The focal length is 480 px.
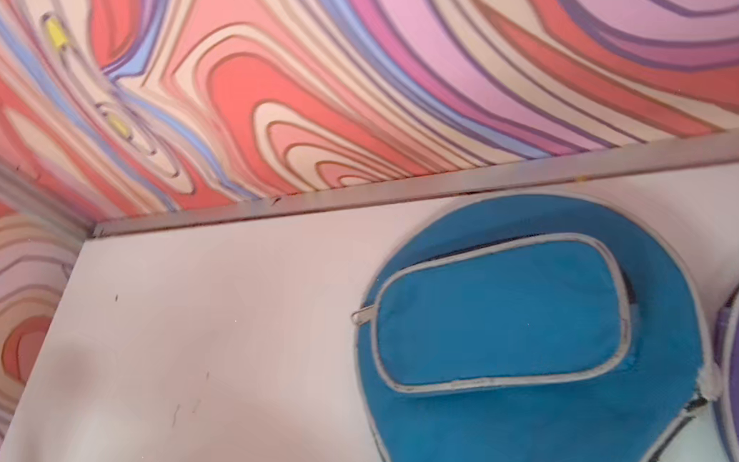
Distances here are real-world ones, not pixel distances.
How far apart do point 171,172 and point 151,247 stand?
10.0cm

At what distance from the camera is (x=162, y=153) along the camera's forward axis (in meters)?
0.52

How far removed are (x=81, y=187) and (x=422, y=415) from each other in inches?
22.26

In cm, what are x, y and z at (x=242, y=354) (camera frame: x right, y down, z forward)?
(-12.2, 10.9, 43.4)

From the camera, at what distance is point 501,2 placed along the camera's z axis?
33.7cm

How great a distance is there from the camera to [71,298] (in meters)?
0.61

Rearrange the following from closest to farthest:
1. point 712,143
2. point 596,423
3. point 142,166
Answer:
point 596,423 < point 712,143 < point 142,166

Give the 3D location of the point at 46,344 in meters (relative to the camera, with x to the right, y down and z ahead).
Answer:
(-0.447, 0.145, 0.585)

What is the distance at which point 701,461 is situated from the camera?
0.913ft

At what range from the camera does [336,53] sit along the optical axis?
1.267ft

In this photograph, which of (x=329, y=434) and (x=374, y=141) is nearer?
(x=329, y=434)

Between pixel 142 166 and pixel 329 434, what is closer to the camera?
pixel 329 434

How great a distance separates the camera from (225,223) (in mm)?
546

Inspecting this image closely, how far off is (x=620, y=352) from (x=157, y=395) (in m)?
0.40

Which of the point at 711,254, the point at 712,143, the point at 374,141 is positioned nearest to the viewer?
the point at 711,254

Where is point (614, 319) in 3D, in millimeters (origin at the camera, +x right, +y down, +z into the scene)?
(126, 45, 281)

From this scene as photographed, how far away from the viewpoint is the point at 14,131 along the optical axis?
1.757 ft

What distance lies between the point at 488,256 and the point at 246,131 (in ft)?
0.87

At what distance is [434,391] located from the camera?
0.999 ft

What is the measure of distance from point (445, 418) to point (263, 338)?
7.58 inches

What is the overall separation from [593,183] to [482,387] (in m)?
0.17

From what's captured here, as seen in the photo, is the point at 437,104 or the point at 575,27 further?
the point at 437,104

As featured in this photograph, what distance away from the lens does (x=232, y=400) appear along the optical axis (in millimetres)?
412
